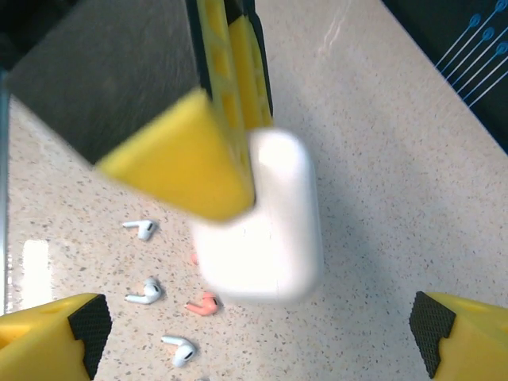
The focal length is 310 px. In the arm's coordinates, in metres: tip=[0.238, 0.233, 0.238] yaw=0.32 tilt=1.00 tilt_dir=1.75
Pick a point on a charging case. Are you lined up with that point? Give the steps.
Charging case: at (262, 230)
Going straight down, the gripper lands at: (255, 312)
Gap right in the image ≈ -0.002 m
Gap up in the image ≈ 0.020 m
Image right, in the arm's axes = (cos(yaw), sin(yaw)) = (cos(0.32), sin(0.32)) = (0.949, 0.315)
Image up, in the arm's axes = (-sin(yaw), cos(yaw)) = (-0.315, 0.949)
Move = gap right · image right + gap up · image up = -0.002 · (0.949, 0.315) + 0.020 · (-0.315, 0.949) = (-0.008, 0.018) m
Target = tip + move = (0.238, 0.233) + (-0.008, 0.018) = (0.230, 0.251) m
Distance to move = √((-0.008)² + 0.018²) = 0.01970 m
Lined up (within 0.02 m)? 0.01970 < 0.02, so yes
